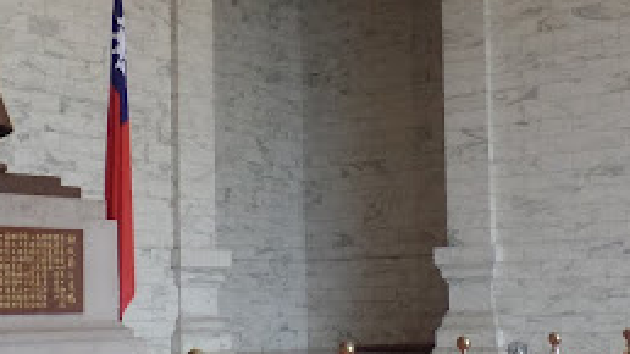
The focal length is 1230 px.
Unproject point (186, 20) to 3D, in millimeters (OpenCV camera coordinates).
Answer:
(-1316, -1598, 12609)

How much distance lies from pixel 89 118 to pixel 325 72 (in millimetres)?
4451

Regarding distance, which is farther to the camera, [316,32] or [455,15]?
[316,32]

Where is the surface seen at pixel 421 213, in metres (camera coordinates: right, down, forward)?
(1.24, 0.43, 14.49)

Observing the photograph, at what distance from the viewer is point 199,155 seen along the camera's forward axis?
12.5m

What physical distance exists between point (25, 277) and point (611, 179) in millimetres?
6178

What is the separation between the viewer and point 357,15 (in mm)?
15210

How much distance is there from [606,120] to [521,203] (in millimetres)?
1210

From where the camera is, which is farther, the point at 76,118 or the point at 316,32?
the point at 316,32

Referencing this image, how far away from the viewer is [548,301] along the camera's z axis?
486 inches

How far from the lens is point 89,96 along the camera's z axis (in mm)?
11703

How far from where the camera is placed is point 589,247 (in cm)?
1215

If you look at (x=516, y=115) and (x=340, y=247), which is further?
(x=340, y=247)

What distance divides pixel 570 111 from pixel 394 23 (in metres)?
3.18

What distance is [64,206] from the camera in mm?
8617

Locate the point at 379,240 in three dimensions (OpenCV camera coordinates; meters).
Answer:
(0.77, 0.76, 14.76)

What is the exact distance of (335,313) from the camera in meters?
15.1

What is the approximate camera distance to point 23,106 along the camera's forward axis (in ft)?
36.3

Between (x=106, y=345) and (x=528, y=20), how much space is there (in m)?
6.12

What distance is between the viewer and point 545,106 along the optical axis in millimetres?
12552

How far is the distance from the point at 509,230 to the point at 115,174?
431 cm
